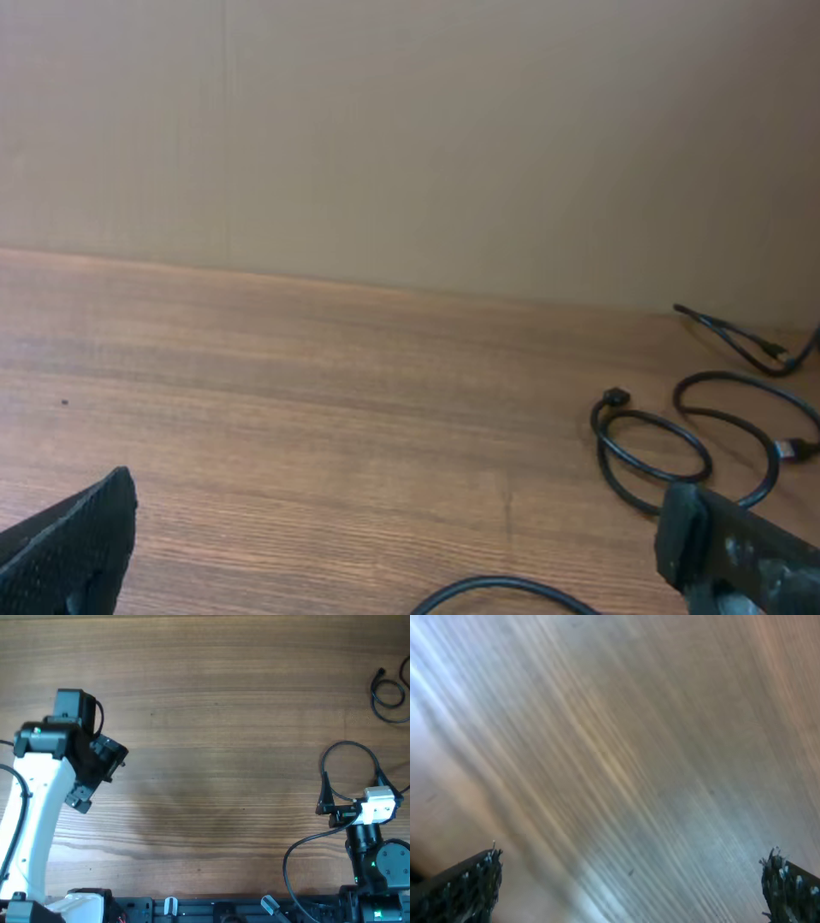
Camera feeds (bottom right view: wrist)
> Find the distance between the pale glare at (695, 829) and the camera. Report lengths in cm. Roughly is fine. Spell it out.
Twenty-six centimetres
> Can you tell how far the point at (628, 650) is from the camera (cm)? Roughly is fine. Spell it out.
Twenty centimetres
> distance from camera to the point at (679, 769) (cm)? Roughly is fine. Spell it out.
Twenty-four centimetres
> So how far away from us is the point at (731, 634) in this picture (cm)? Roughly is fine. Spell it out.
Twenty centimetres
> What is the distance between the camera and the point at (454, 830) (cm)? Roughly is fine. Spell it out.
Twenty-six centimetres
